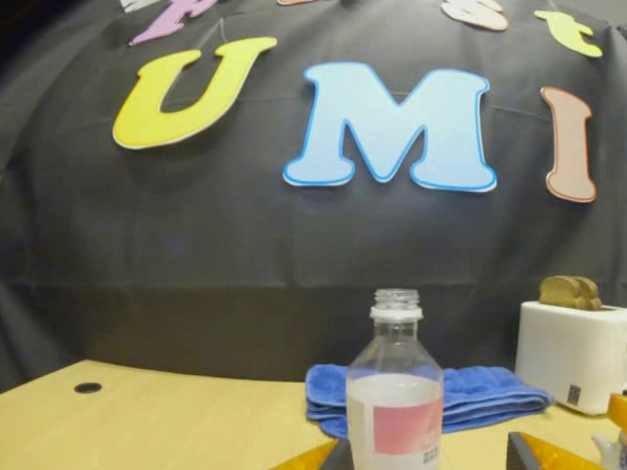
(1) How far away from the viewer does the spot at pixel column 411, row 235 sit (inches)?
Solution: 18.7 in.
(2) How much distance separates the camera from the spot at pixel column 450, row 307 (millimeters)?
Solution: 451 mm.
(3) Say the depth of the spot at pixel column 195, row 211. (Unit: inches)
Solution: 21.2 in.
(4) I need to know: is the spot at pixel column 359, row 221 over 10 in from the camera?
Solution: Yes.
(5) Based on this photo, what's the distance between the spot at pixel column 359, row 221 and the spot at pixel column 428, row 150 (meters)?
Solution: 0.166 m.
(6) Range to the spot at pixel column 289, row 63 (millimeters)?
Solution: 555 mm.
